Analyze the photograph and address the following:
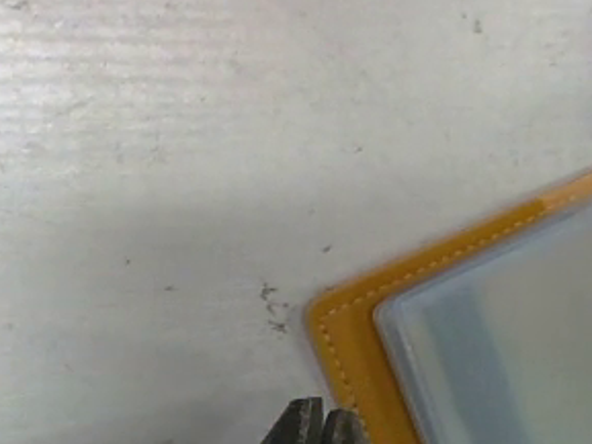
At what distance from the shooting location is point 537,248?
17.8 centimetres

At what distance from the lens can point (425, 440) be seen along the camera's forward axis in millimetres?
169

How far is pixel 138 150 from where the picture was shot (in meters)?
0.157

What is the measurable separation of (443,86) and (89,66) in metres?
0.070

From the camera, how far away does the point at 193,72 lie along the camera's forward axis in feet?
0.523

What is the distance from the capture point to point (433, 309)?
17.2 cm

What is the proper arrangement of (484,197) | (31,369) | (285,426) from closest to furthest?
(285,426)
(31,369)
(484,197)

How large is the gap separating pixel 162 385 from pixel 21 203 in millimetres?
43

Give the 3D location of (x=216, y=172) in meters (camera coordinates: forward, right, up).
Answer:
(0.161, -0.015, 0.009)

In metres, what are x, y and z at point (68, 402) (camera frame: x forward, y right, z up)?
(0.156, -0.044, -0.035)

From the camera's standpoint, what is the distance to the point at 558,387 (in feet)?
0.593

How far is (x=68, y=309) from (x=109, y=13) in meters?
0.055

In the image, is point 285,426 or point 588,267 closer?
point 285,426

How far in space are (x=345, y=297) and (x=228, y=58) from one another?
52mm

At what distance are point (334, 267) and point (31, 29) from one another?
0.235 ft

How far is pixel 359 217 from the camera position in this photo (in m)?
0.168

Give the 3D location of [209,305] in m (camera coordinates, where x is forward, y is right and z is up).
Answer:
(0.162, -0.017, -0.017)

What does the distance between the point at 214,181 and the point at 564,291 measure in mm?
83

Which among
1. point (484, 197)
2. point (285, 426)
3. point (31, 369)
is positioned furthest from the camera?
point (484, 197)

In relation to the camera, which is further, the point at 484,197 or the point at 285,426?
the point at 484,197

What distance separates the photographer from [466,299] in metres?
0.174

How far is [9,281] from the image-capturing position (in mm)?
153
